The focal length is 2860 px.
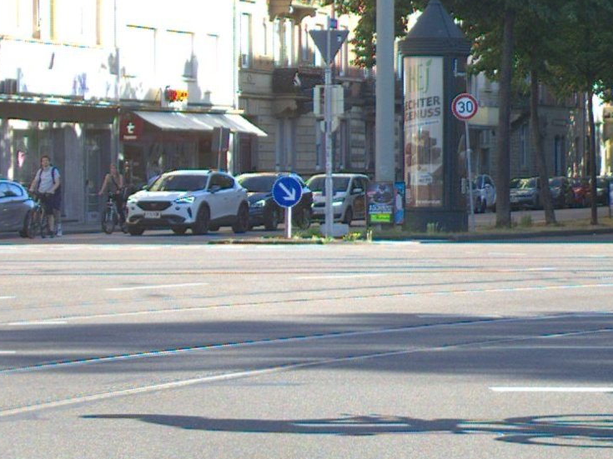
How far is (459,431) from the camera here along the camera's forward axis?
14671 mm

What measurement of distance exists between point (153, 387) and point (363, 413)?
182 centimetres

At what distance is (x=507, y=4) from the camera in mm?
70661

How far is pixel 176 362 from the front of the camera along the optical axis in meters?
18.7

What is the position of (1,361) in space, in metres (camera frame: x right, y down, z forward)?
(-2.00, 0.86, 18.83)

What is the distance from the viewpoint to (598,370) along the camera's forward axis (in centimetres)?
1845

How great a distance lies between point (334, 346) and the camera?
2032 cm

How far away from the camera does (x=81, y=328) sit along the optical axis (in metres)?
22.3

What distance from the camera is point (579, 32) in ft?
254

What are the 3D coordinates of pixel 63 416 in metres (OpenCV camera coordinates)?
(-1.29, 0.99, 15.26)

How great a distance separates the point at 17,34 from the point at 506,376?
204 ft

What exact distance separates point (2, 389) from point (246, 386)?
1436mm

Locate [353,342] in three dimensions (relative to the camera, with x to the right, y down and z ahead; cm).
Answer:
(34, 81, 2066)

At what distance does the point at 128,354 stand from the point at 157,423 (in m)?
4.70

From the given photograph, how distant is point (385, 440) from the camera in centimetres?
1419

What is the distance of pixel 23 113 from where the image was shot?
79180mm
